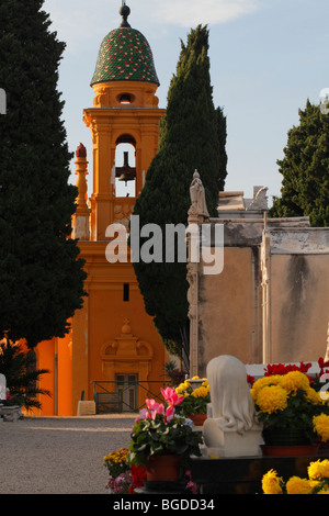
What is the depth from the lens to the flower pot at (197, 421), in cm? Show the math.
Opposite edges: (189, 418), (207, 418)
Physical size across the view ≈ 21.6 cm
Apparent size = 207 − 189 = 18 px
Focal length ≈ 1160 px
Distance from the camera = focal length × physical size ÷ apparent size = 1160 × 21.6 ÷ 18 = 1392.0 cm
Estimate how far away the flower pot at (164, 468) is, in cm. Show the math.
Opposite edges: (145, 468), (179, 468)
Physical size across the view ≈ 32.7 cm
Apparent size = 179 − 145 = 34 px
Distance from the camera = focal length × physical size ÷ apparent size = 1160 × 32.7 ÷ 34 = 1115.6 cm
